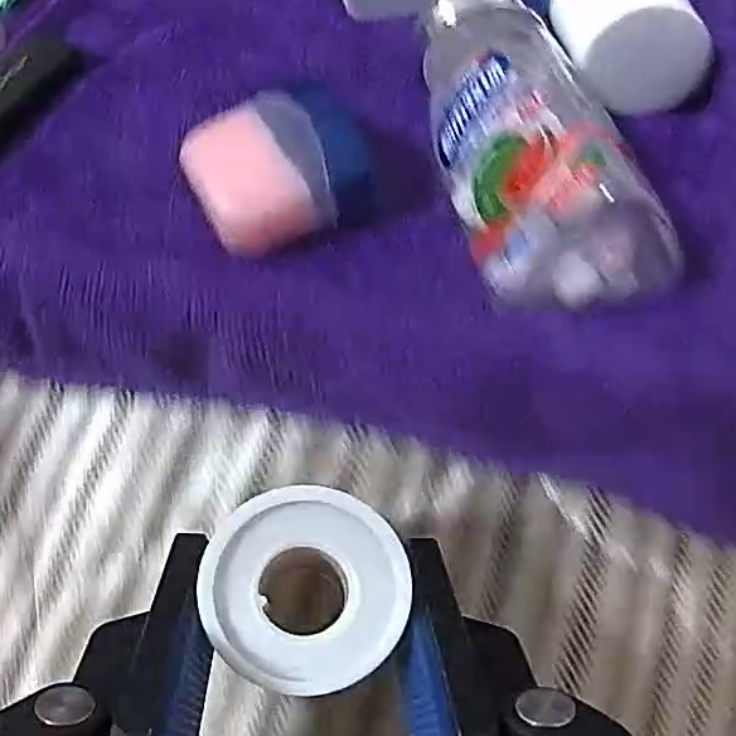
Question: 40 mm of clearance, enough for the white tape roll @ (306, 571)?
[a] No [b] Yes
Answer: b

